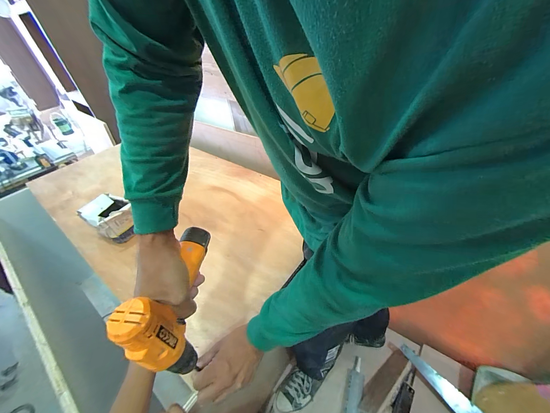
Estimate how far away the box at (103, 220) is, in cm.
74.3
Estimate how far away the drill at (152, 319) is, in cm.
36.8
